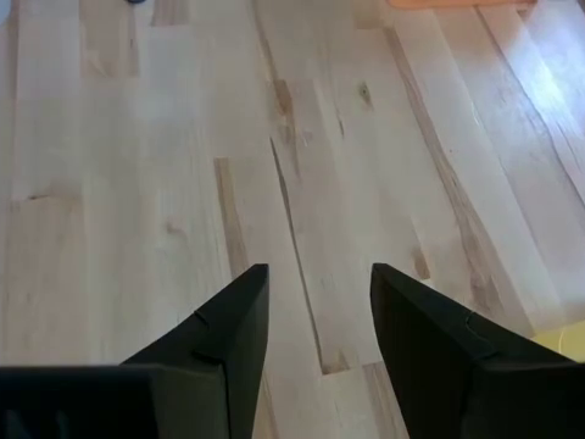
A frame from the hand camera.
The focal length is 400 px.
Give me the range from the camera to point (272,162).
Approximately 11.3 inches

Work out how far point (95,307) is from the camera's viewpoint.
Approximately 9.3 inches

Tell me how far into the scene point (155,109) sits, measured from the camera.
Approximately 11.5 inches

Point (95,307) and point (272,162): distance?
Approximately 5.8 inches

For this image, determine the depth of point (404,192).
Approximately 11.5 inches

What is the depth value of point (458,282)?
Approximately 10.6 inches

